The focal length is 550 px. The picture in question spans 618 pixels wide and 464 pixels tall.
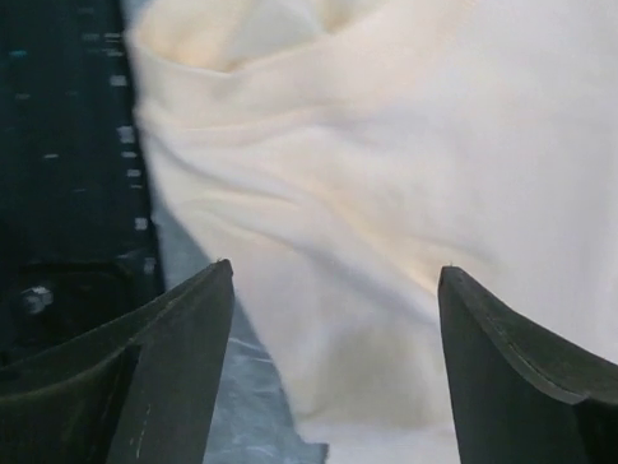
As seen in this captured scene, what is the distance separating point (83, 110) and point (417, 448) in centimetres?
22.3

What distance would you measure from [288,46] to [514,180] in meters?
0.106

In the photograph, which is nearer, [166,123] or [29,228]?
[166,123]

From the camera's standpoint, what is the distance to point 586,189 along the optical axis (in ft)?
0.732

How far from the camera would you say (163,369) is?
0.098 m

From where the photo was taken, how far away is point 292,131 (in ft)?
0.705

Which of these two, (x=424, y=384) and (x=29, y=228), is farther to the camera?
(x=424, y=384)

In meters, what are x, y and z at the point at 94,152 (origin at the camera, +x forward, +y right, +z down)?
(0.224, -0.084, -0.032)

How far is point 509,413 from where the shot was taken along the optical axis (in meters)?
0.077

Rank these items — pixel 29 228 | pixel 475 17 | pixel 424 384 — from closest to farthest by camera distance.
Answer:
pixel 475 17, pixel 29 228, pixel 424 384

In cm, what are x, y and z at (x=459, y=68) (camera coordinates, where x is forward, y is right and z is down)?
(20.4, 5.7, -6.2)

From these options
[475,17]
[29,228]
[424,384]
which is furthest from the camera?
[424,384]

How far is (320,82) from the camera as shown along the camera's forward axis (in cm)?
20.5

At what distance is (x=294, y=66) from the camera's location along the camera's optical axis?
0.203m

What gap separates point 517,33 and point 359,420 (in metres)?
0.193

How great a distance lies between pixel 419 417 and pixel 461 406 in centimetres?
17.7

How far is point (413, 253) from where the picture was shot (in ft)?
0.777

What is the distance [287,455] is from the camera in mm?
288

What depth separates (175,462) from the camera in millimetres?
106

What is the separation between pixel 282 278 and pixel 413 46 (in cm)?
11.1

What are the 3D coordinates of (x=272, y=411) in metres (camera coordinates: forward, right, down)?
(0.277, -0.017, 0.087)

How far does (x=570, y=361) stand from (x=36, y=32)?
0.685ft

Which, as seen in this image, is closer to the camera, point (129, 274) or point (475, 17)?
point (475, 17)
